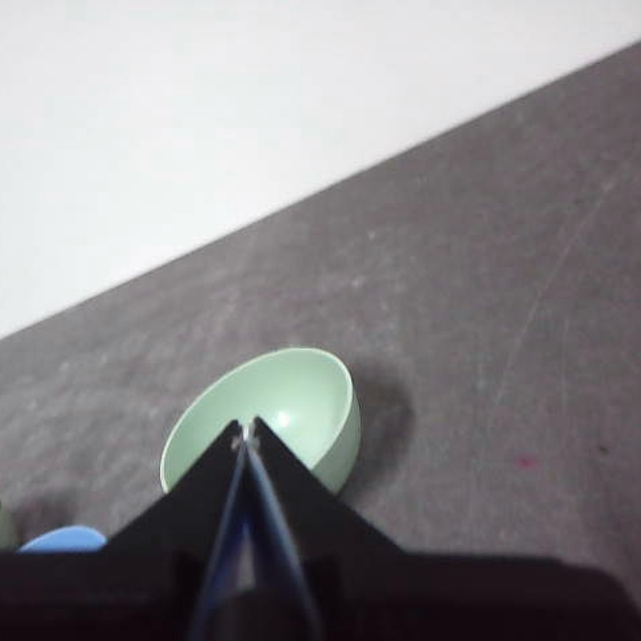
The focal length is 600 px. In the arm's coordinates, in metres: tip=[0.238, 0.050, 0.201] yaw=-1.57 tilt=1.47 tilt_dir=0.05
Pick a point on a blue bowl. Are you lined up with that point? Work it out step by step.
Blue bowl: at (74, 537)
Spot straight below the gripper: below the image
Gap right in the image ≈ -0.199 m
Gap up in the image ≈ 0.174 m
Image right, in the arm's axes = (cos(yaw), sin(yaw)) = (cos(-1.57), sin(-1.57)) = (0.001, -1.000)
Image up, in the arm's axes = (-sin(yaw), cos(yaw)) = (1.000, 0.001)
Move = gap right · image right + gap up · image up = -0.199 · (0.001, -1.000) + 0.174 · (1.000, 0.001) = (0.174, 0.199) m
New position = tip + move = (0.238, 0.050) + (0.174, 0.199) = (0.412, 0.249) m
Distance to move = √(0.174² + 0.199²) = 0.264 m
Lined up (within 0.02 m)? 0.264 ≥ 0.02, so no
